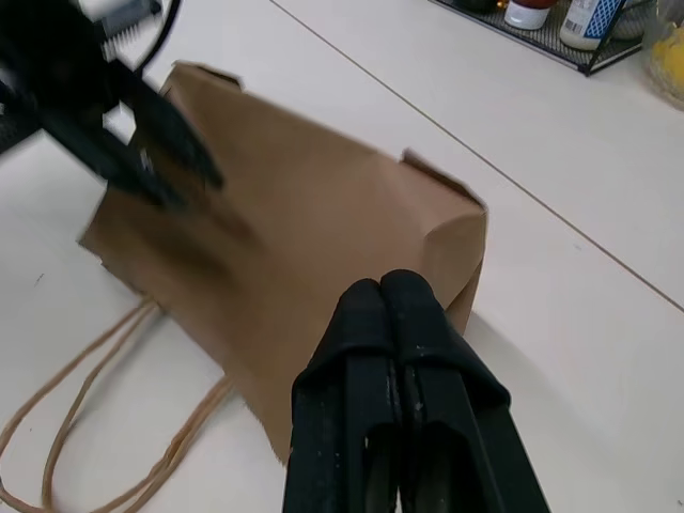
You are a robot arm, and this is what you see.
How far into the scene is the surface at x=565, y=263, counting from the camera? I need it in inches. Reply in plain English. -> The camera is separated from the surface at x=565, y=263 by 10.8 inches.
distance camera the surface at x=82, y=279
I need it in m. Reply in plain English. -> In this image, the depth of the surface at x=82, y=279 is roughly 0.244 meters.
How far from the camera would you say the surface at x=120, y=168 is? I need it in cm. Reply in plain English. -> Seen from the camera, the surface at x=120, y=168 lies at a depth of 17.4 centimeters.
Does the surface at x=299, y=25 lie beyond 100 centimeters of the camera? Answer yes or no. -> No
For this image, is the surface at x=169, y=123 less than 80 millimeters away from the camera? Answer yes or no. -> No
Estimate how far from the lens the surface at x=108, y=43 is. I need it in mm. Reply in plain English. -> Along the camera's viewing axis, the surface at x=108, y=43 is 187 millimeters out.
